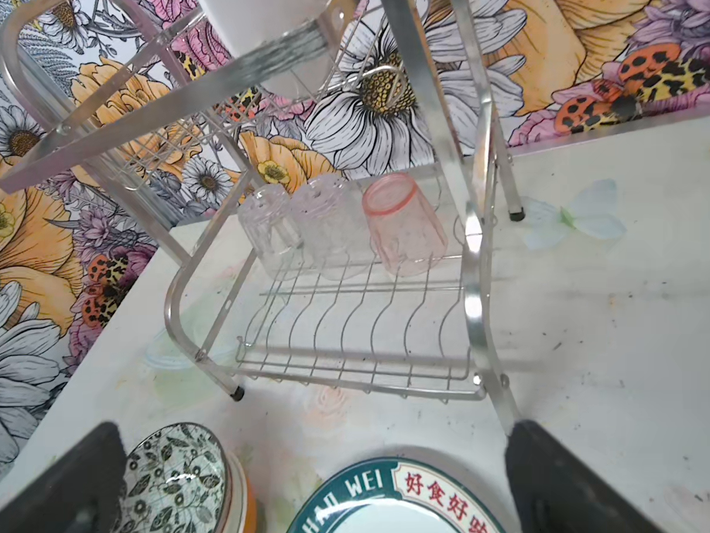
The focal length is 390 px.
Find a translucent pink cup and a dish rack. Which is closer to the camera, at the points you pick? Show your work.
Translucent pink cup: pixel (410, 240), depth ~ 38.0 cm
Dish rack: pixel (374, 331), depth ~ 44.8 cm
Comparison: 38.0 < 44.8
Closer: translucent pink cup
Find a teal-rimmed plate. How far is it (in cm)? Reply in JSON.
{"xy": [390, 501], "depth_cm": 32.2}
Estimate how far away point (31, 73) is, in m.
0.746
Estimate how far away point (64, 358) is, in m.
0.753
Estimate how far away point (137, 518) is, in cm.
34.5
